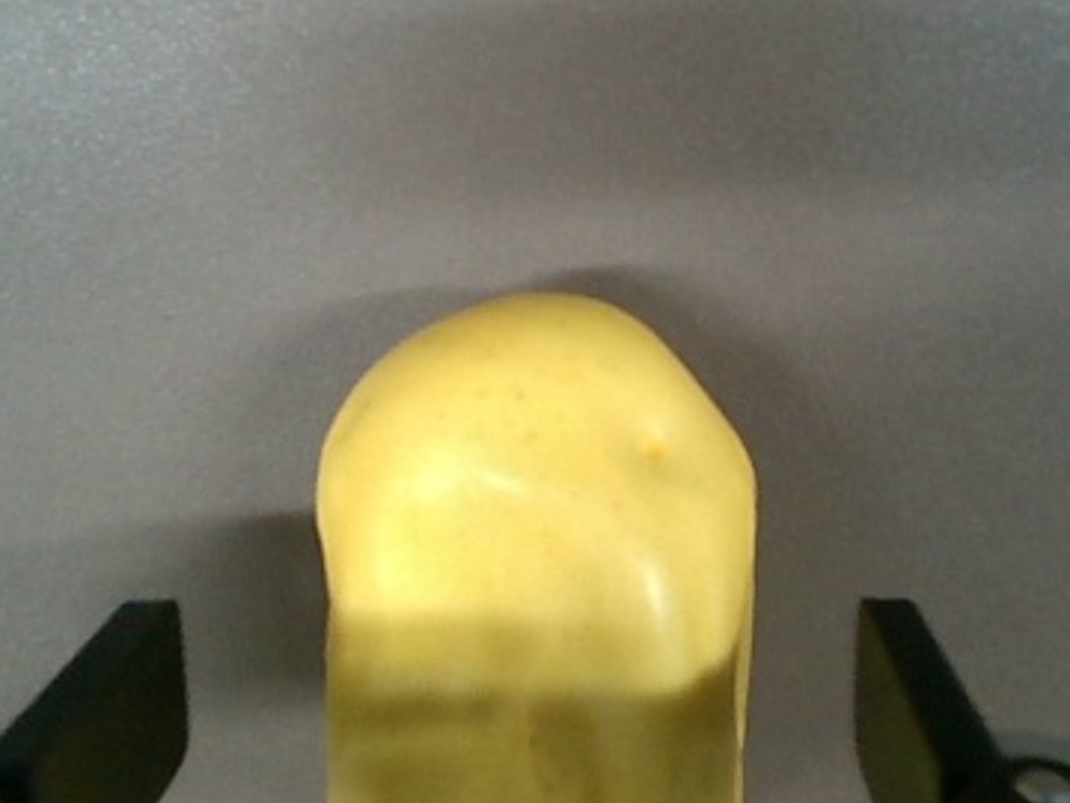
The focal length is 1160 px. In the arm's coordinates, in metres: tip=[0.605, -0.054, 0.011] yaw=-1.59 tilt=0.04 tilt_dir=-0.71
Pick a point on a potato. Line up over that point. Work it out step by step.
Potato: at (533, 634)
Going straight down, the gripper lands at: (522, 677)
Error right in the image: about 0.004 m
Error up in the image: about 0.019 m
Image right, in the arm's axes = (cos(yaw), sin(yaw)) = (cos(-1.59), sin(-1.59)) = (-0.019, -1.000)
Image up, in the arm's axes = (-sin(yaw), cos(yaw)) = (1.000, -0.019)
Move = error right * image right + error up * image up = 0.004 * (-0.019, -1.000) + 0.019 * (1.000, -0.019) = (0.019, -0.004) m
Goal = tip + move = (0.605, -0.054) + (0.019, -0.004) = (0.624, -0.058) m
Length of the move = sqrt(0.019^2 + (-0.004)^2) = 0.019 m
Lined up before the move (within 0.02 m)? 0.019 < 0.02, so yes
